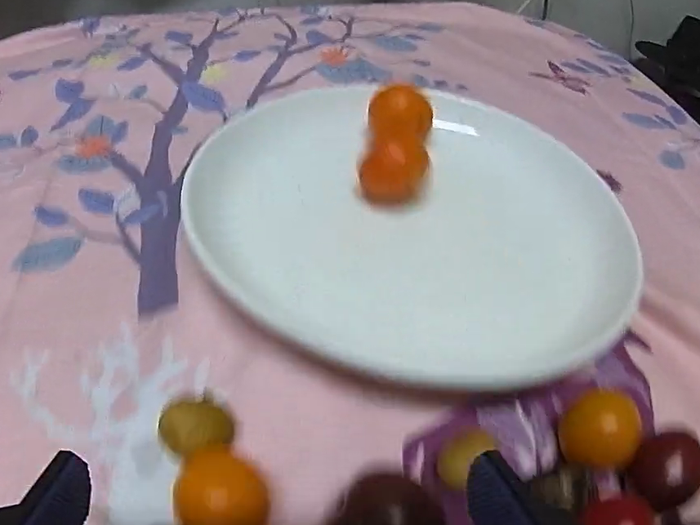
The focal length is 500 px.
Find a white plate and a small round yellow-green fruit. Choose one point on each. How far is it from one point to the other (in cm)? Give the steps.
White plate: pixel (504, 281), depth ≈ 24.9 cm
Small round yellow-green fruit: pixel (191, 424), depth ≈ 18.3 cm
Difference in the image plane ≈ 16.4 cm
Depth difference = 24.9 - 18.3 = 6.6 cm
Total distance = √(difference in the image plane² + depth difference²) = √(16.4² + 6.6²) = 17.7 cm
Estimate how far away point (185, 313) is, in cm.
24.0
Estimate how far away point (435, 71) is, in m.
0.42
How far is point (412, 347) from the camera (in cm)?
22.1
